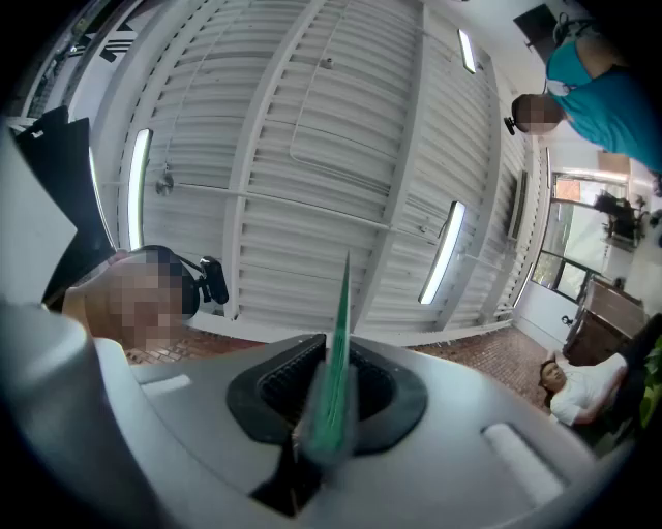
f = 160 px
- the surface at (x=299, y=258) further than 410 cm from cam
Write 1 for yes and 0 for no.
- 0
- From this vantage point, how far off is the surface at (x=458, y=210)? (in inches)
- 49.6 in.
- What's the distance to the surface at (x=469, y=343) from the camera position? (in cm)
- 189.8 cm.
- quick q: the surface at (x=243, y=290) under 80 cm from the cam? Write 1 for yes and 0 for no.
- 0
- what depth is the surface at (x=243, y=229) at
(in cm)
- 146.6 cm.
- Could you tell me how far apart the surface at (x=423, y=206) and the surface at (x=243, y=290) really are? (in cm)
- 234.8 cm.
